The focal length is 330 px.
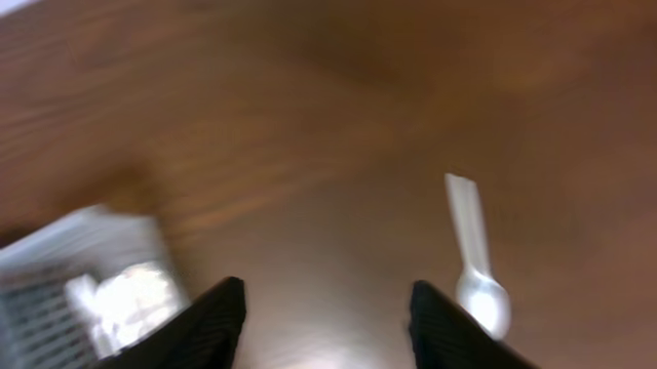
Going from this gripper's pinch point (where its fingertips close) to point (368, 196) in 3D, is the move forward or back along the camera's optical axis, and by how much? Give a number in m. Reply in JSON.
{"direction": "forward", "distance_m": 0.272}

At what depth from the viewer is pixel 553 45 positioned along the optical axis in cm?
36.6

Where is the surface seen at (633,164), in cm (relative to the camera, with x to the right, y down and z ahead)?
(33.0, -2.0, 35.3)

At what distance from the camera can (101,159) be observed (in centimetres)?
38.6

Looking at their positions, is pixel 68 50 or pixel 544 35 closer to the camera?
pixel 544 35

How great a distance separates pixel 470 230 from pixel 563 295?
11.7 centimetres

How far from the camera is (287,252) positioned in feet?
1.207

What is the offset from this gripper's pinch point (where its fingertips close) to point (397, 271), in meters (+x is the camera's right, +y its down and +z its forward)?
(0.078, 0.061, 0.265)

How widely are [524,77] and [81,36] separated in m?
0.518

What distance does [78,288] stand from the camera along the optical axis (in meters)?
0.360

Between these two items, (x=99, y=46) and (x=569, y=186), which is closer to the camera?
(x=569, y=186)

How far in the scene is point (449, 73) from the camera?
0.371 metres

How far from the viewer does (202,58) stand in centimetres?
38.7

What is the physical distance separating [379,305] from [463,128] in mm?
215

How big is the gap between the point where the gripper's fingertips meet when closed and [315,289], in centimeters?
28.1

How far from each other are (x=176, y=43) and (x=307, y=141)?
0.645 feet

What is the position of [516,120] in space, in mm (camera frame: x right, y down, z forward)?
(210, -69, 363)

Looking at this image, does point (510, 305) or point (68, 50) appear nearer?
point (510, 305)

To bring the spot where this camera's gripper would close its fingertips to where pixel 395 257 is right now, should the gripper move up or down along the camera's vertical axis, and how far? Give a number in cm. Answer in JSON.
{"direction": "down", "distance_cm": 4.6}

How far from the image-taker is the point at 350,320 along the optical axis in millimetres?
360

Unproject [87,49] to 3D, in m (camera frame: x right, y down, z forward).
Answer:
(-0.285, -0.160, 0.395)

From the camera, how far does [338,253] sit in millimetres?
365

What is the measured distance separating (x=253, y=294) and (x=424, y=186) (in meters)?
0.223

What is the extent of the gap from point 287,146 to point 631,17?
0.403m

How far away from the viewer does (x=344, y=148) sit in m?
0.372
